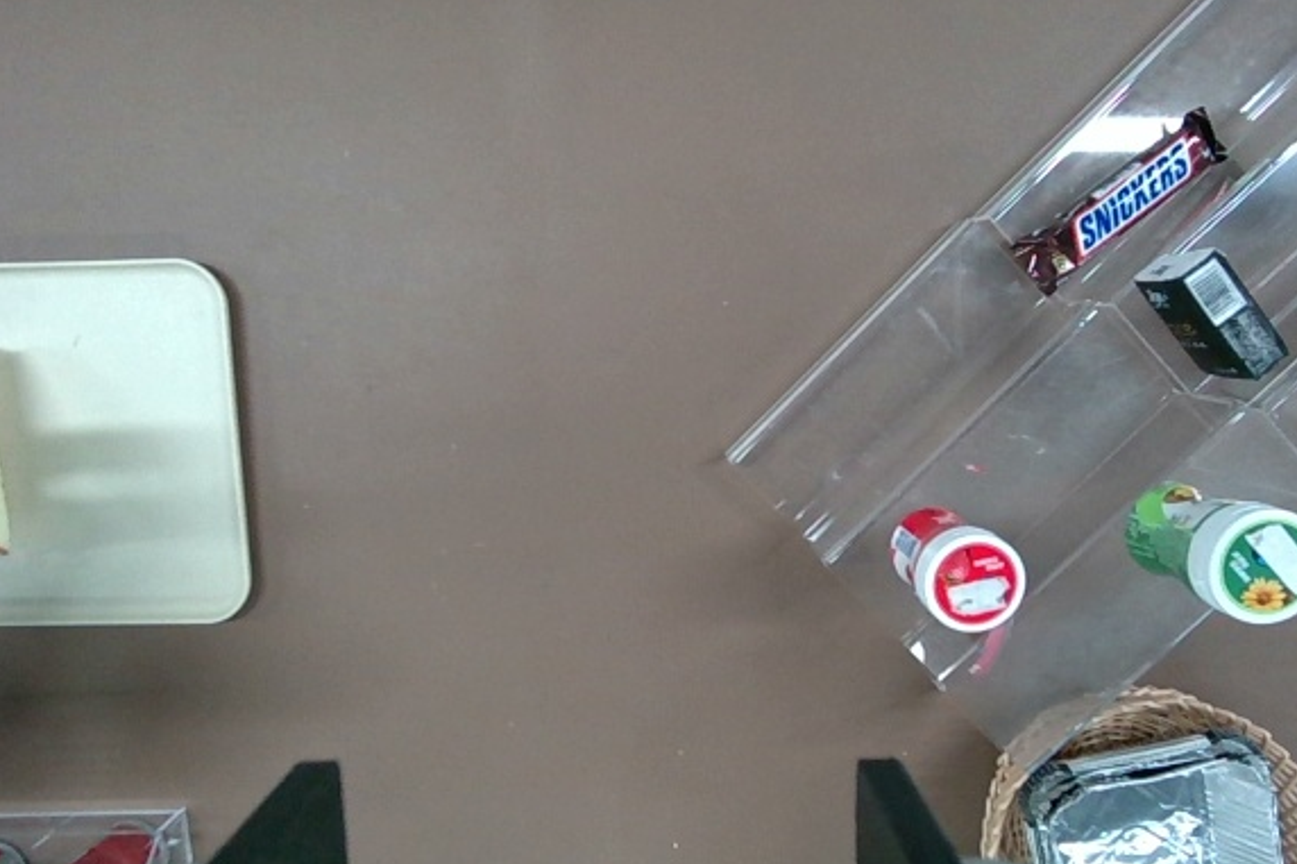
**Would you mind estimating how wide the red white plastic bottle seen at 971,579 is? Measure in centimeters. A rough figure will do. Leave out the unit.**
5

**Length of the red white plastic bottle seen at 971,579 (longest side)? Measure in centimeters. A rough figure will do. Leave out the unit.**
7

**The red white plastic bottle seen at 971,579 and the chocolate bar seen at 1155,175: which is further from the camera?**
chocolate bar

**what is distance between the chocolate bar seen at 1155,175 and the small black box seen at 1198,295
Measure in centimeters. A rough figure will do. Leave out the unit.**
9

